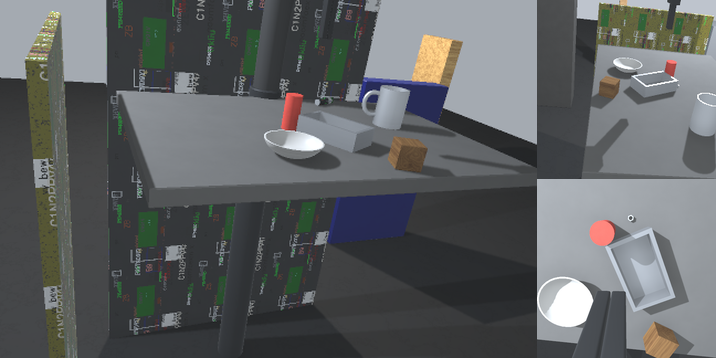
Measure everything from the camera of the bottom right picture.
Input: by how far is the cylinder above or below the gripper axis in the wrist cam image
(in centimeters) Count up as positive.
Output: 4.1
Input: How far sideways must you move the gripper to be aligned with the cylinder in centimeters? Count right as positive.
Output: -2.1
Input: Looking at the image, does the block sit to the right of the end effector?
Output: yes
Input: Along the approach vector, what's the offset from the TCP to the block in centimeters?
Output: 14.6
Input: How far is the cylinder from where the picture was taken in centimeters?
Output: 23.2
